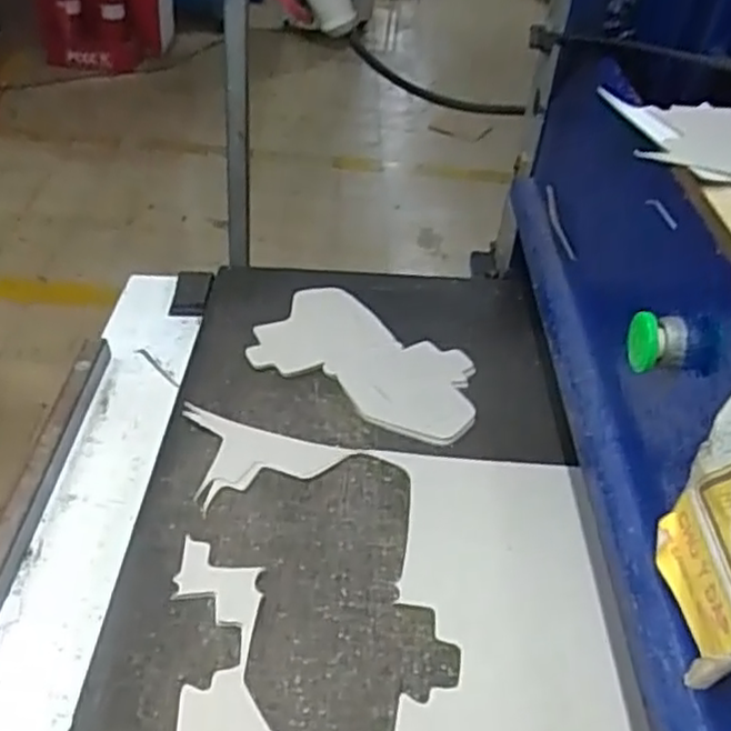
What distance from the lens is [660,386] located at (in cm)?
53.6

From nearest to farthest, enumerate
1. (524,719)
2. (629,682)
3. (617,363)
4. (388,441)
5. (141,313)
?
(629,682)
(524,719)
(617,363)
(388,441)
(141,313)

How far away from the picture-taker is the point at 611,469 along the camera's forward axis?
1.884ft

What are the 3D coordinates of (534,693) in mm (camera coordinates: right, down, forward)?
(126, 245, 582)

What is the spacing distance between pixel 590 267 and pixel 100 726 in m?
0.548

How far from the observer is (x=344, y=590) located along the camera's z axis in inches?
25.26

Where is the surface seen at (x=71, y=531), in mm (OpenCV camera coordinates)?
(-269, 152, 713)

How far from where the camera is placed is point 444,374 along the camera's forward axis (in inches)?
33.61

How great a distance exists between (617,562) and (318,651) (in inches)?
9.23

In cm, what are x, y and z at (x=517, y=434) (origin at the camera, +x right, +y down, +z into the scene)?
(15.3, 7.0, 78.5)

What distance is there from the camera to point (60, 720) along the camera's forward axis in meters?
0.577

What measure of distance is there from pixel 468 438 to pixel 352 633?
0.248 metres

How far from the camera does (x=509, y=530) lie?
698 millimetres

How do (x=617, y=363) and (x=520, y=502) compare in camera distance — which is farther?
(x=520, y=502)

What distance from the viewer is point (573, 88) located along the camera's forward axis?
79.1cm

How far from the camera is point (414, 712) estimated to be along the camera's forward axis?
1.853ft

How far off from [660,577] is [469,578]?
0.657ft

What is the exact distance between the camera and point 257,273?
100.9 centimetres

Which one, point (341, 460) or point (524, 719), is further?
point (341, 460)

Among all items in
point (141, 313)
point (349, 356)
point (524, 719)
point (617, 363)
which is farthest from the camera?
point (141, 313)

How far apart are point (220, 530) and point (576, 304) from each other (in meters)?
0.379

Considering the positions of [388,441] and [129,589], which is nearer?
[129,589]

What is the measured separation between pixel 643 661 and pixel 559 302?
1.164 ft
